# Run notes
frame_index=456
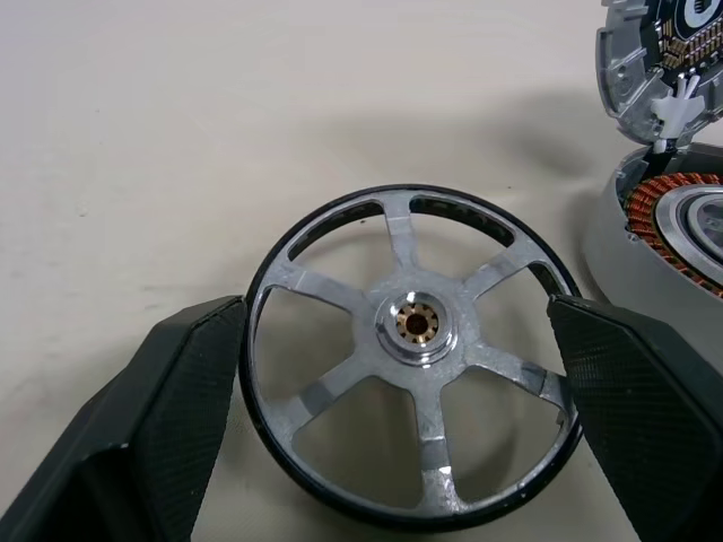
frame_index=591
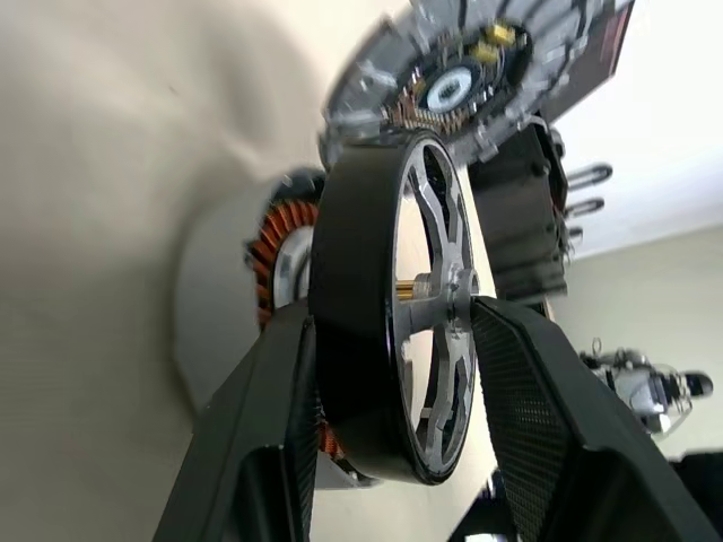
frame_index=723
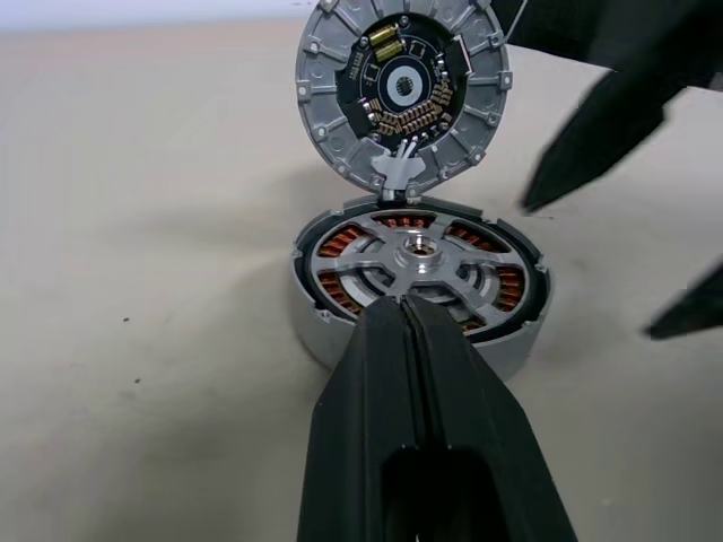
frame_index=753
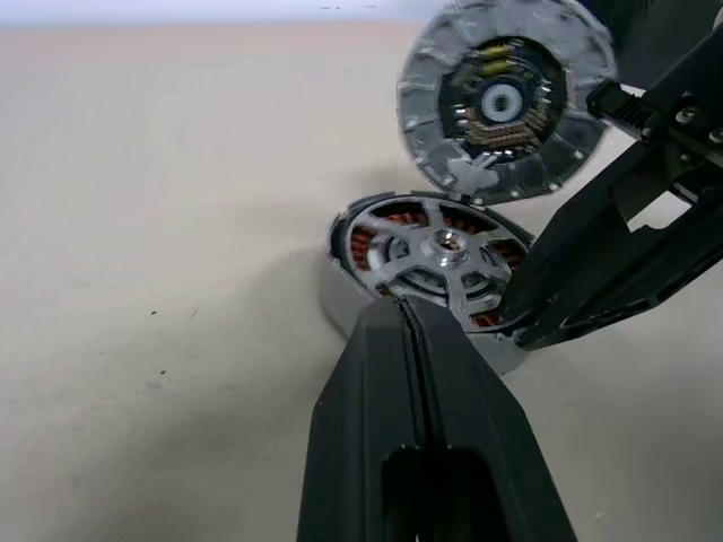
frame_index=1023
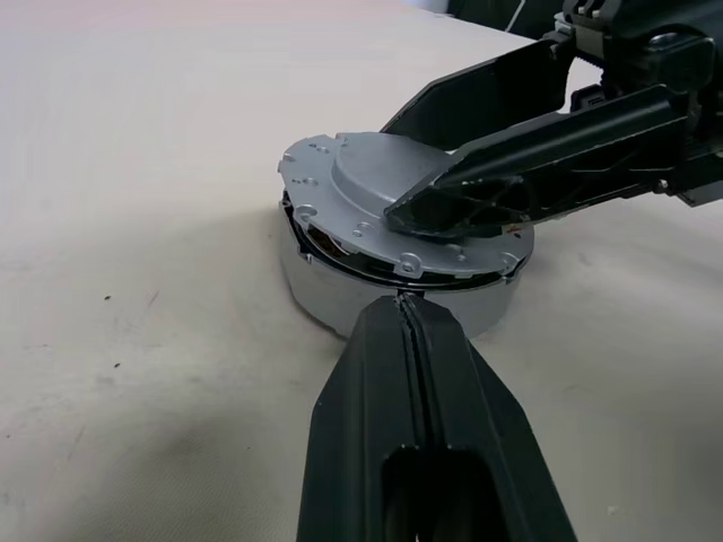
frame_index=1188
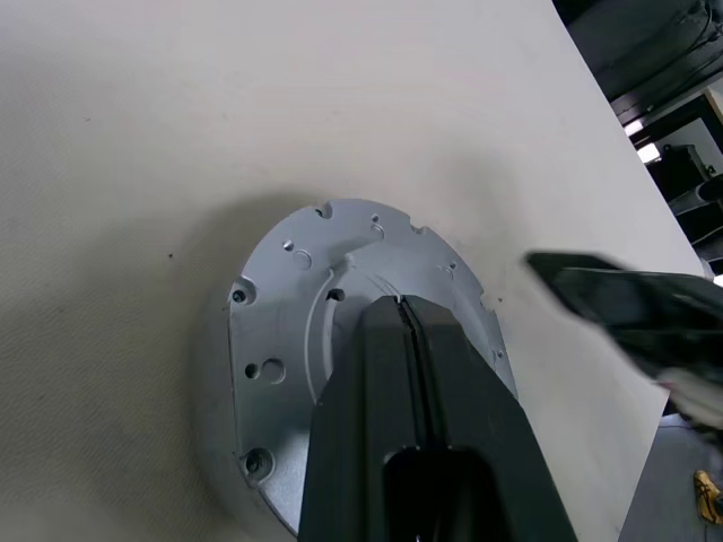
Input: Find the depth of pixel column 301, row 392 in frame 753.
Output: 15.3 cm
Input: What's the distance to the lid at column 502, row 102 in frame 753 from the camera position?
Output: 16.6 cm
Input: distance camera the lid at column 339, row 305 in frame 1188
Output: 10.9 cm
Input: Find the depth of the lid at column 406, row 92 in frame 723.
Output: 17.7 cm
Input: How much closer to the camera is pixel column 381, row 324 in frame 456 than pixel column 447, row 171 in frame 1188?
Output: 12.0 cm
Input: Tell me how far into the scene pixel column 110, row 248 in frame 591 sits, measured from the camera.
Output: 10.2 cm
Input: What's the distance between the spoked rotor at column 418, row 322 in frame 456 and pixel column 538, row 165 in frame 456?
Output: 11.2 cm
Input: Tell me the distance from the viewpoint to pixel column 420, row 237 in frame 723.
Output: 16.8 cm
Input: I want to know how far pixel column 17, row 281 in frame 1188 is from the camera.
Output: 9.4 cm
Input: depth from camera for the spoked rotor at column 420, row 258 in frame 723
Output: 15.4 cm
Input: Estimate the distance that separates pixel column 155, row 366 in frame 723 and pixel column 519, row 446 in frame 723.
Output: 12.7 cm
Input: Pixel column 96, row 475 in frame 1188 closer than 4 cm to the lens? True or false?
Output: false
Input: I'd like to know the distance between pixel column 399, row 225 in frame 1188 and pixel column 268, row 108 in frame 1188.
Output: 6.8 cm
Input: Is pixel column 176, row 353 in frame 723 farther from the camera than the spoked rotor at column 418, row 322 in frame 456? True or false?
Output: true
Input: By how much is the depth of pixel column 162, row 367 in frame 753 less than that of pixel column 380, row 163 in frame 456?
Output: 2.9 cm
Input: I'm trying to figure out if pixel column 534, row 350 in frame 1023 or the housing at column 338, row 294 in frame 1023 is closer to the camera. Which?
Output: the housing at column 338, row 294 in frame 1023
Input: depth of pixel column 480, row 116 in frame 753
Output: 17.2 cm
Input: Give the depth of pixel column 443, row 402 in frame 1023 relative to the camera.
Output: 6.0 cm
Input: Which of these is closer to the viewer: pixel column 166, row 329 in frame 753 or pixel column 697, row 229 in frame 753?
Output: pixel column 697, row 229 in frame 753
